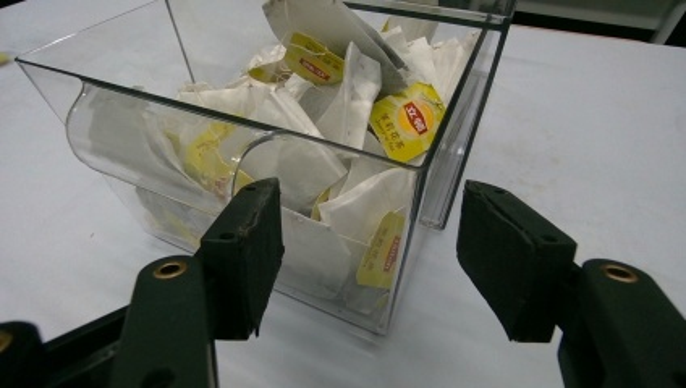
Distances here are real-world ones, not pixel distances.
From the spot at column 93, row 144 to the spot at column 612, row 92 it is 0.36 m.
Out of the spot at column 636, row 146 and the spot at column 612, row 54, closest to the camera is the spot at column 636, row 146.
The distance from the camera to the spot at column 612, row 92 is 0.29 m.
